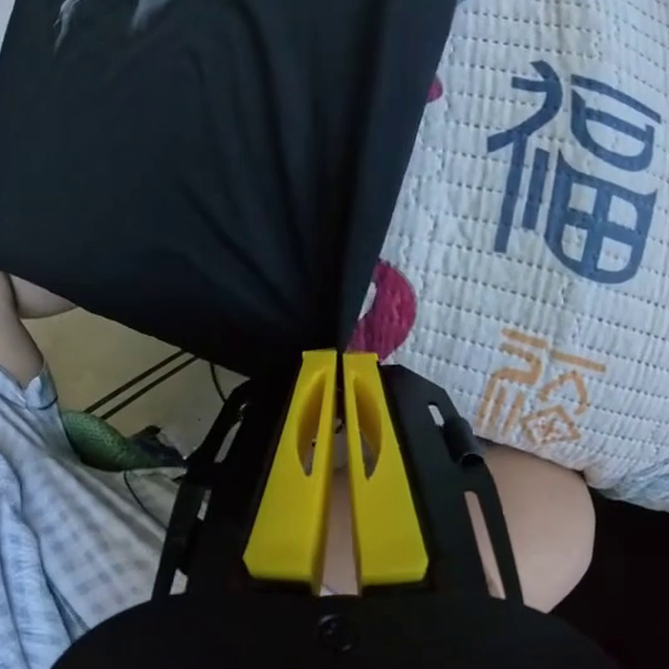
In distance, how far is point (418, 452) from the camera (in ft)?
0.255

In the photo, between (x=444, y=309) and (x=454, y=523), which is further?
(x=444, y=309)

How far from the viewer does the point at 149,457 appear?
0.317 meters

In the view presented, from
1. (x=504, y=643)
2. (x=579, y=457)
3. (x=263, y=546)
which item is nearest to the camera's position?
(x=504, y=643)

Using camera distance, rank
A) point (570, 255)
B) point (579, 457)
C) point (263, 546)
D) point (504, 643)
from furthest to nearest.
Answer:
point (579, 457) → point (570, 255) → point (263, 546) → point (504, 643)

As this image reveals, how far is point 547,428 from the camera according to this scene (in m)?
0.144

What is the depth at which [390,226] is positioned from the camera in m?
0.148

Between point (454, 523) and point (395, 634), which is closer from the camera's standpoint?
point (395, 634)

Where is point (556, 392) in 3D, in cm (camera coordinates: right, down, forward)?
(9.8, 2.4, 13.6)

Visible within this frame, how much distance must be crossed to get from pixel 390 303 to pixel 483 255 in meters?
0.045

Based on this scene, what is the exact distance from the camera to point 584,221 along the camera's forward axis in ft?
0.370

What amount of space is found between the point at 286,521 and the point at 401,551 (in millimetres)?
23

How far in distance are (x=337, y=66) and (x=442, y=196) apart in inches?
2.96

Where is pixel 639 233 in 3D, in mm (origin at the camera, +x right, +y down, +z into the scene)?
(118, -42, 104)

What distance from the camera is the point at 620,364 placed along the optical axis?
120 millimetres

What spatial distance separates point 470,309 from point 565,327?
0.041 m

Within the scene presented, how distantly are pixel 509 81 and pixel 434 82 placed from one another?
3.0 centimetres

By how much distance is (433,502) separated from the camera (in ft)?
0.217

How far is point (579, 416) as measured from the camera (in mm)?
135

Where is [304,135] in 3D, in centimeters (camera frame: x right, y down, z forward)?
(-1.4, -9.2, 15.0)

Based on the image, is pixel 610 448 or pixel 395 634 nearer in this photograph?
pixel 395 634

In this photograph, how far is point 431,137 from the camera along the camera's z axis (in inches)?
5.09
